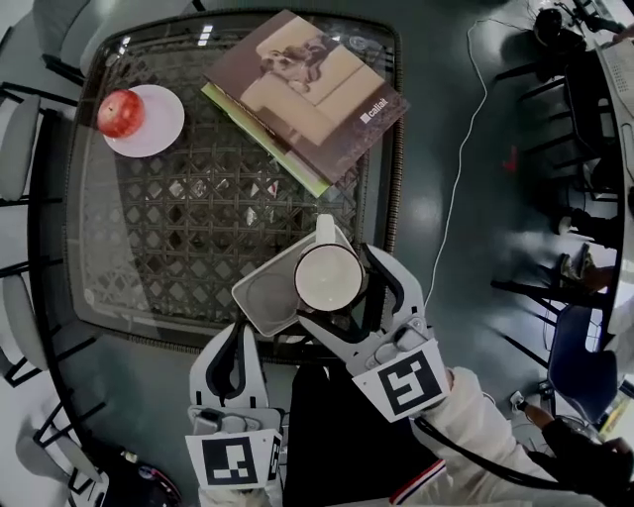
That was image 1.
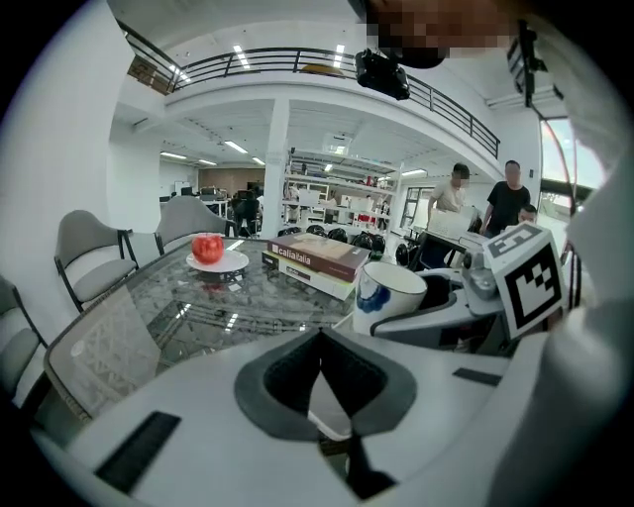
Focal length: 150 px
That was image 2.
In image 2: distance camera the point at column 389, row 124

191.7 centimetres

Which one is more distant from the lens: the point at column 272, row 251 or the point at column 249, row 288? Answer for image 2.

the point at column 272, row 251

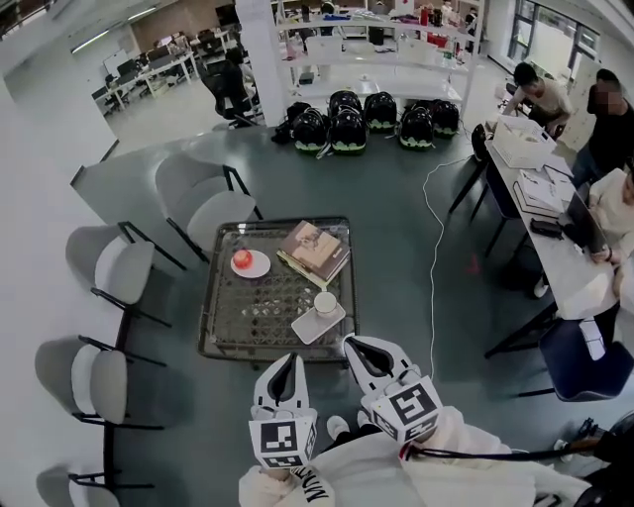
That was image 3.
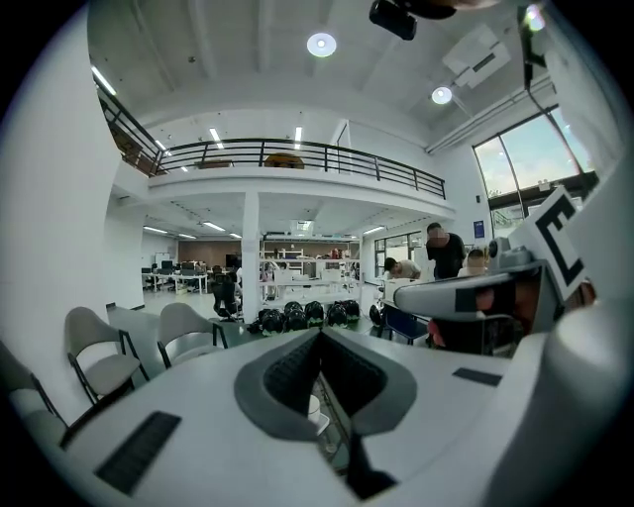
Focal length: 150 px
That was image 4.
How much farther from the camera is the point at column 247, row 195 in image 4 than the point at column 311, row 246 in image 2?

203.2 centimetres

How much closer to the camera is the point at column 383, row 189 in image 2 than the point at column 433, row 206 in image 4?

95.9 centimetres

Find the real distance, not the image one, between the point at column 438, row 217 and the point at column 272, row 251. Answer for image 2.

135.0 centimetres

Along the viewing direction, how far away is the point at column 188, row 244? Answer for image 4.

583.4 centimetres

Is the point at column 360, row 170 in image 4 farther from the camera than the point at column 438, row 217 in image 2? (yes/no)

yes

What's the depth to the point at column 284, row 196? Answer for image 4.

269.4 centimetres

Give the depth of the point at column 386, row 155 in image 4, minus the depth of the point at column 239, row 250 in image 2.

306.4 centimetres

